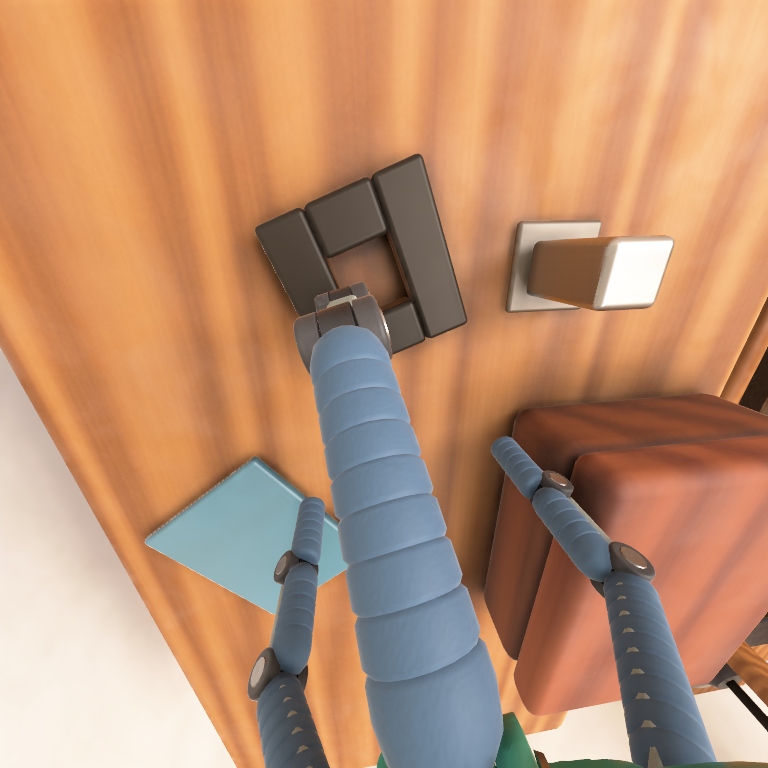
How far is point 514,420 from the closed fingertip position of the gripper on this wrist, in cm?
10.4

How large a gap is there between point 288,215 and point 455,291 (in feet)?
0.29

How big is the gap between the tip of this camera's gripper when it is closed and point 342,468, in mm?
130

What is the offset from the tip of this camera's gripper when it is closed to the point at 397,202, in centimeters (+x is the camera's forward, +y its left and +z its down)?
(-3.3, -0.2, -11.1)

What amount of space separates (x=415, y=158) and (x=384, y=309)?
69mm

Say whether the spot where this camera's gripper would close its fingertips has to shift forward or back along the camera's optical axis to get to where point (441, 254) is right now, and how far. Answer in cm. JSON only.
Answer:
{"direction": "back", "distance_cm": 2.2}

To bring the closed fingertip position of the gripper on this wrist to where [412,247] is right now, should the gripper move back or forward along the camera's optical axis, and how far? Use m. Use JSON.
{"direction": "back", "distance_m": 0.025}

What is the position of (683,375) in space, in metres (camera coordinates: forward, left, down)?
(0.225, -0.224, -0.006)

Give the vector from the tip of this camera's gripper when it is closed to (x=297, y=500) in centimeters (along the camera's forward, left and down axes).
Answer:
(4.3, 6.7, 5.8)

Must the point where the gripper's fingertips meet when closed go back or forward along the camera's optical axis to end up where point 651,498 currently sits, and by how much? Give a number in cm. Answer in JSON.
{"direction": "back", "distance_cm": 3.6}

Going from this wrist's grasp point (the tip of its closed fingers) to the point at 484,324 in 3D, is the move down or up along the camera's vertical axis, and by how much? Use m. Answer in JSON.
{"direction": "up", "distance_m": 0.064}

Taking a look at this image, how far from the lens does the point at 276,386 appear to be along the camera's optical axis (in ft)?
0.62

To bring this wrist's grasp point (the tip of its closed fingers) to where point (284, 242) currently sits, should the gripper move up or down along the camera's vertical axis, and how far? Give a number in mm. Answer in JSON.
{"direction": "up", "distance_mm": 93}

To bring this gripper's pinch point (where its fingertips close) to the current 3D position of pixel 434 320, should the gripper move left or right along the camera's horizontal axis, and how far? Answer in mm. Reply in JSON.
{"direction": "right", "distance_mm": 24}

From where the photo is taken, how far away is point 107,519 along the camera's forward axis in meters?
0.21

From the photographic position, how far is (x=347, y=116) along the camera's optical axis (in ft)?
0.46

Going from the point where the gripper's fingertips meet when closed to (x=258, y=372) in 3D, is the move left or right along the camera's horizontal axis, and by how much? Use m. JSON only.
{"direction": "left", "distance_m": 0.081}

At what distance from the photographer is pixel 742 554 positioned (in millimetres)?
167

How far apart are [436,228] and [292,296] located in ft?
0.26

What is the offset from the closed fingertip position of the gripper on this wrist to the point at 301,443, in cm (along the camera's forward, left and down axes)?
(3.3, 6.1, 1.5)
